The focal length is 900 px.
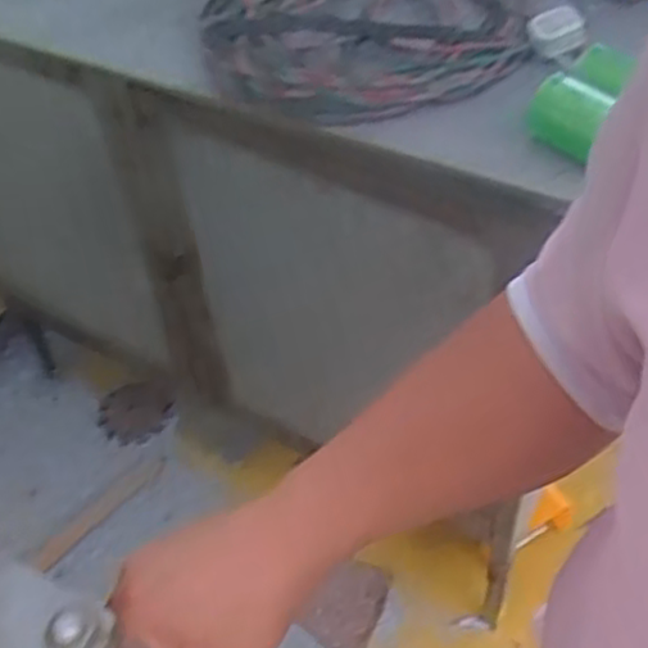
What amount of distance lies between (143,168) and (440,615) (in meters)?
0.867

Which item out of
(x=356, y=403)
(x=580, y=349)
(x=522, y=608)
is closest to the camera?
(x=580, y=349)

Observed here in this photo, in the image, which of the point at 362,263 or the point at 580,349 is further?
the point at 362,263

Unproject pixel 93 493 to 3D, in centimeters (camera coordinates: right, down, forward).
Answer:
(-42.5, 31.3, 169.7)

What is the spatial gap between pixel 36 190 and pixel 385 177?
609 millimetres

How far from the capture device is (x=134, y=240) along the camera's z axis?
1176 mm

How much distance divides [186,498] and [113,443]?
205 millimetres

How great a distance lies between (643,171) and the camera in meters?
0.310

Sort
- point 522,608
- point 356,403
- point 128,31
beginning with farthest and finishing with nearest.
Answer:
point 522,608
point 356,403
point 128,31

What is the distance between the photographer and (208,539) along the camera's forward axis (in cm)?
44.2

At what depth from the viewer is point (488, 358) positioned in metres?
0.476

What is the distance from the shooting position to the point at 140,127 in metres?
1.018

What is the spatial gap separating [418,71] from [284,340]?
1.160 feet

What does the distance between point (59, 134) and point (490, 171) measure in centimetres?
56.1

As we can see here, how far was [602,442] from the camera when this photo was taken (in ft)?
1.629

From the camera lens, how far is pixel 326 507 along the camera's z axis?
1.465 feet

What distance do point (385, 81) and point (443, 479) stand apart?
47.1 cm

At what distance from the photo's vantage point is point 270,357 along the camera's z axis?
108.9 cm

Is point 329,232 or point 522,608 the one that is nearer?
point 329,232

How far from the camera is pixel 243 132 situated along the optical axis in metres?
0.861

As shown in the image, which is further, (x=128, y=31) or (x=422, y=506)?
(x=128, y=31)

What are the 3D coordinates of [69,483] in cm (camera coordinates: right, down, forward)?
(-46.5, 29.2, 169.1)

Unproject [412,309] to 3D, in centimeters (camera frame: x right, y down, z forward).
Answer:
(9.0, -1.4, 91.1)
